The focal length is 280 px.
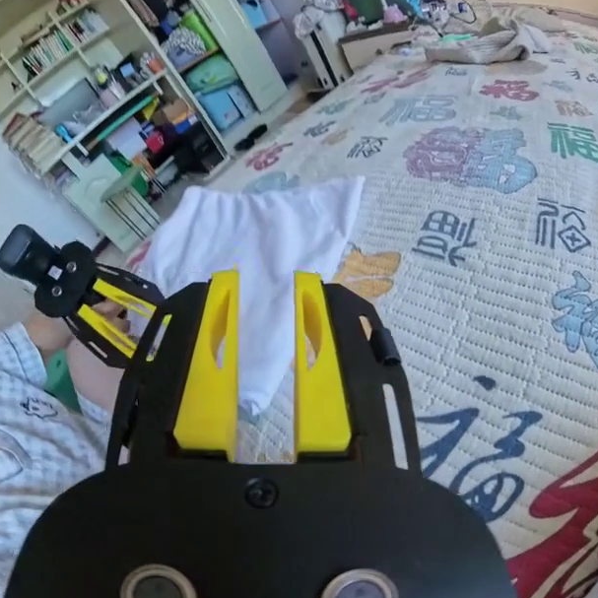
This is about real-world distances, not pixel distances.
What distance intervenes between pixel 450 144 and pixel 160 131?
2.115 metres

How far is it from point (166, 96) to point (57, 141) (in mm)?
825

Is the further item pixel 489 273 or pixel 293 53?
pixel 293 53

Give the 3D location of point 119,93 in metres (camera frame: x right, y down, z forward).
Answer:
(-1.126, -1.326, 1.232)

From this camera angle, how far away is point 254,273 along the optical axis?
0.309m

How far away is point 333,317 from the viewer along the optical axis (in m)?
0.094

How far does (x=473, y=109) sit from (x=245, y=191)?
41.5cm

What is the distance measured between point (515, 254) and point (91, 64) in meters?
2.607

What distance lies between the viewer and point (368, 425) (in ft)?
0.215

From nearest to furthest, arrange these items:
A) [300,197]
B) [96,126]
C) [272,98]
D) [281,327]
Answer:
1. [281,327]
2. [300,197]
3. [96,126]
4. [272,98]

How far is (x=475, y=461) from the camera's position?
14.3cm

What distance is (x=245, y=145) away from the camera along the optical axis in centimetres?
184.8

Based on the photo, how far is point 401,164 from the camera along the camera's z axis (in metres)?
0.324

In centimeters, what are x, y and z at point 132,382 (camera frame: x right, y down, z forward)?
(-4.6, 2.4, 6.7)

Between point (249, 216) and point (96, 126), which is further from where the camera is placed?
point (96, 126)

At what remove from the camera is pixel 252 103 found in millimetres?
1871

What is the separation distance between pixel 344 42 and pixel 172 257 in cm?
168.7

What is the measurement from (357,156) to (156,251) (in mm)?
357

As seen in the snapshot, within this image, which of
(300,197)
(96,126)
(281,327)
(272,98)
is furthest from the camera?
(272,98)

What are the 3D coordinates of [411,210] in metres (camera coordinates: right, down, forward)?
(0.122, -0.093, 0.277)

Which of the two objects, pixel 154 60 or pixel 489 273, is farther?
pixel 154 60

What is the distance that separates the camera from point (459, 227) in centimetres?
24.0

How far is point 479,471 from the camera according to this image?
13.8 centimetres
